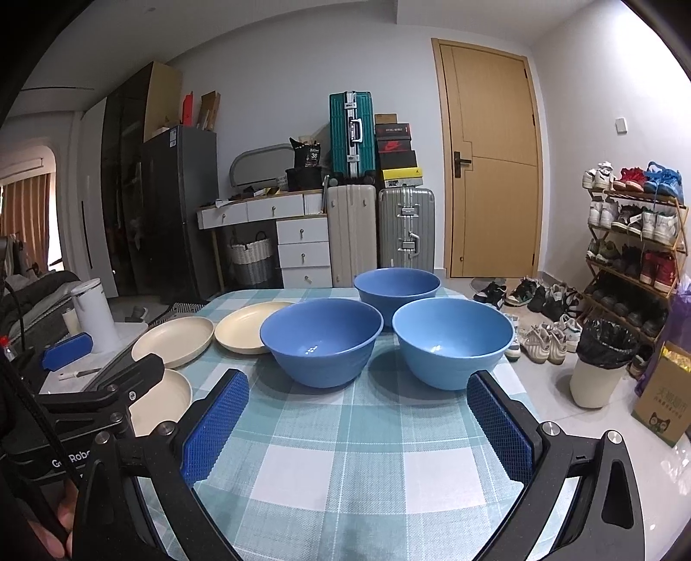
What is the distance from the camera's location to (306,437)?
268 mm

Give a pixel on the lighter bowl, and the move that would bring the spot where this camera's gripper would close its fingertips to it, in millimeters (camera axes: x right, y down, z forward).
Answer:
[452, 343], offset (148, 34, 266)

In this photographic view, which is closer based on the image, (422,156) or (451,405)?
(451,405)

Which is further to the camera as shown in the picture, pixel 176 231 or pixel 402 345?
pixel 176 231

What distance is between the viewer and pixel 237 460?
0.753 feet

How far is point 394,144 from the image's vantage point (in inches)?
58.75

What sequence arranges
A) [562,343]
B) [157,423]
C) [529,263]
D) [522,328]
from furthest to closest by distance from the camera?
[529,263], [522,328], [562,343], [157,423]

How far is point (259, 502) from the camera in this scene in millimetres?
184

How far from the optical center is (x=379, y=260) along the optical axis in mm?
1667

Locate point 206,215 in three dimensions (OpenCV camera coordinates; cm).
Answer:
(-106.0, -58.8, 158.3)

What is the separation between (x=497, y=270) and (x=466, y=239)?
403 millimetres

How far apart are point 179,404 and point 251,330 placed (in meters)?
0.238

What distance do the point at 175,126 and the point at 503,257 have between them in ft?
9.298

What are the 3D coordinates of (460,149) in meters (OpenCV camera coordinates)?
(0.797, -1.168, 1.718)

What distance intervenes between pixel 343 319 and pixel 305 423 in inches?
6.90

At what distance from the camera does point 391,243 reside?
1564 mm

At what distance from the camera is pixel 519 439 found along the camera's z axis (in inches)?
2.48

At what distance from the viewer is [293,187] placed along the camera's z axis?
5.109 feet

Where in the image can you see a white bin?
(598, 371)
